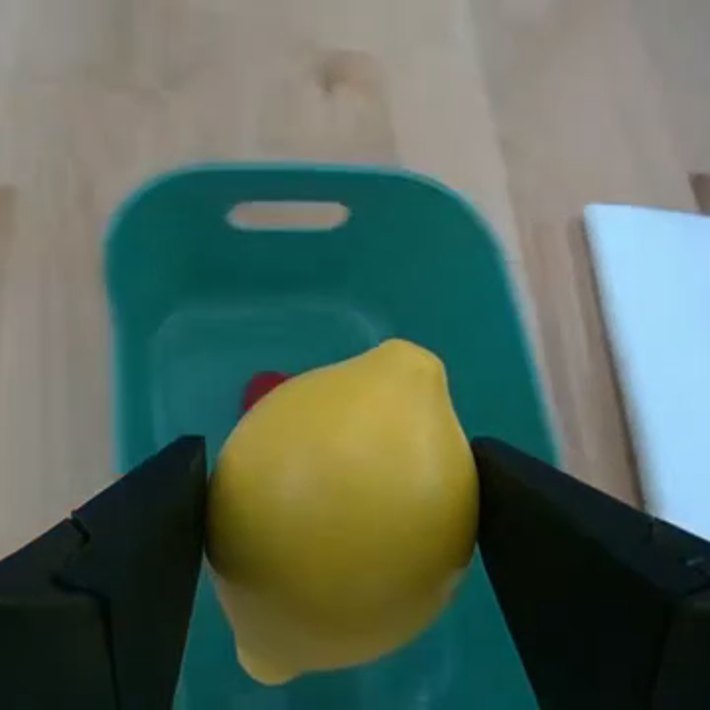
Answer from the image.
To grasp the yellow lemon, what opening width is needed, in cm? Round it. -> 4
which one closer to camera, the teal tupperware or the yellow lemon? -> yellow lemon
